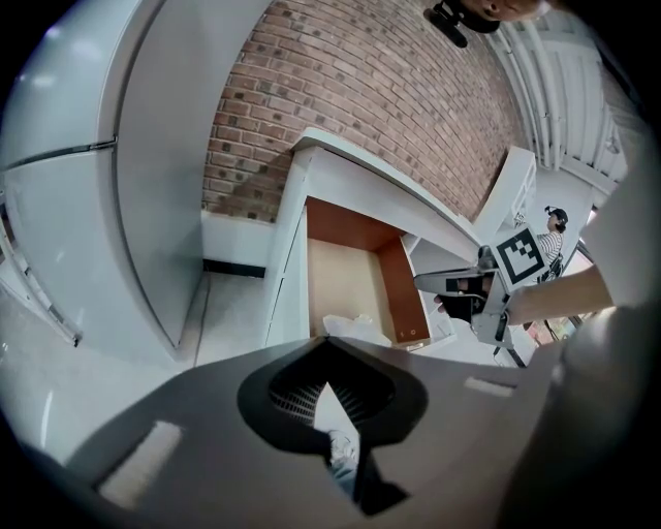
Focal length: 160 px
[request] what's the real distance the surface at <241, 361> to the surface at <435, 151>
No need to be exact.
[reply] 1286 millimetres or so.
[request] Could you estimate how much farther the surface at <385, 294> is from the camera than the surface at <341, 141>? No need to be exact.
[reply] Roughly 265 millimetres farther from the camera.
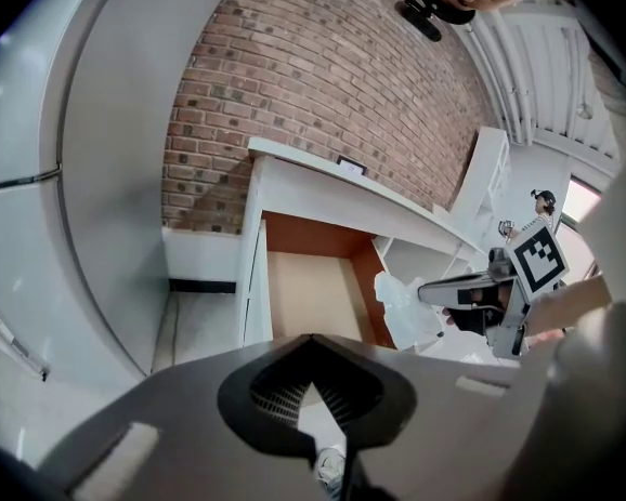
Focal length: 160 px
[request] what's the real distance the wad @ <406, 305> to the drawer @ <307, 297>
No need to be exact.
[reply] 213 millimetres or so.
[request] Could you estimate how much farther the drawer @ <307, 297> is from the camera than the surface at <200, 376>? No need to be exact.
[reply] Roughly 300 millimetres farther from the camera.
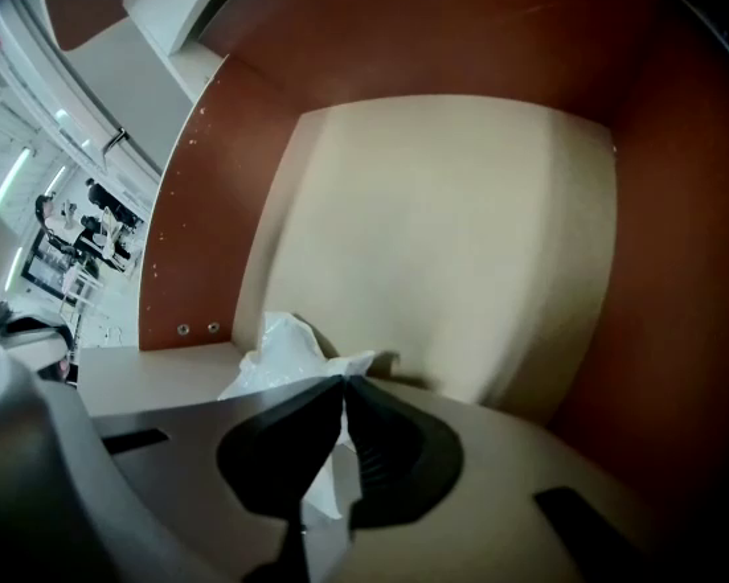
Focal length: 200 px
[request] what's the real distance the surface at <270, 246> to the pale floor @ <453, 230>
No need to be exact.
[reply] 153 millimetres or so.
